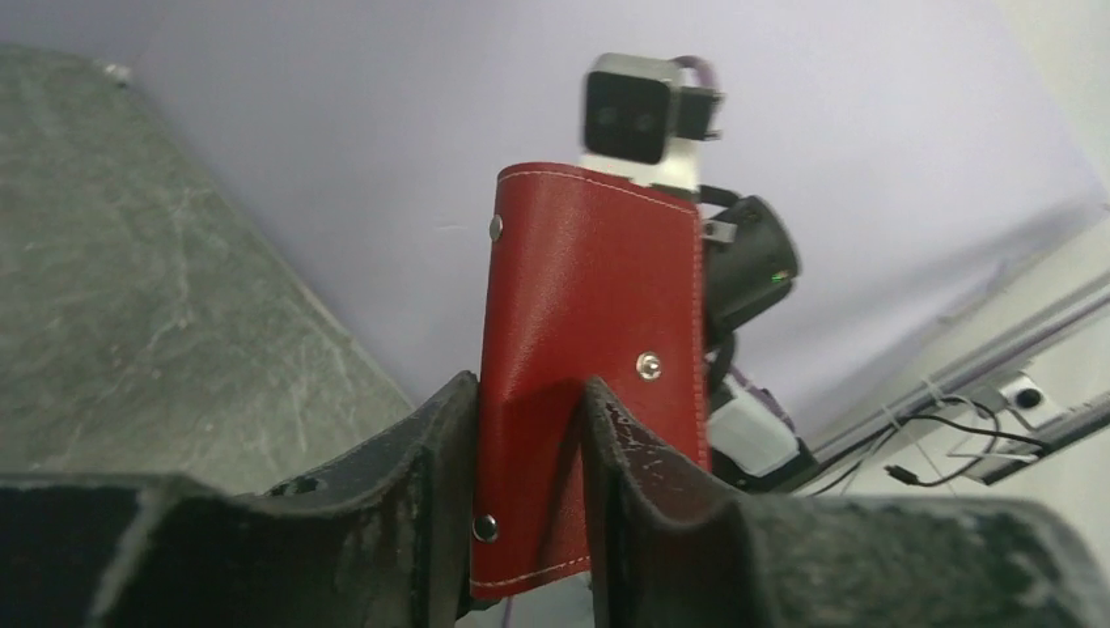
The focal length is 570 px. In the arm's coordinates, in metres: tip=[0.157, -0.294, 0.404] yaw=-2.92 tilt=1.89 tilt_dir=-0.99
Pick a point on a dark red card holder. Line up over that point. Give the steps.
Dark red card holder: pixel (594, 258)
Spot straight below the gripper: (530, 383)
Error right in the image ≈ -0.009 m (measured parallel to the ground, though from here the point appears right of the landing spot)
Error up in the image ≈ 0.017 m
Image right, in the arm's axes = (cos(yaw), sin(yaw)) = (cos(-2.92), sin(-2.92)) = (-0.976, -0.220)
Image up, in the arm's axes = (-sin(yaw), cos(yaw)) = (0.220, -0.976)
Move = error right · image right + error up · image up = -0.009 · (-0.976, -0.220) + 0.017 · (0.220, -0.976) = (0.013, -0.015) m
Goal = tip + move = (0.157, -0.294) + (0.013, -0.015) = (0.170, -0.309) m
Distance to move = √(0.013² + (-0.015)²) = 0.01985 m
Lined up already (within 0.02 m)? 0.01985 < 0.02, so yes
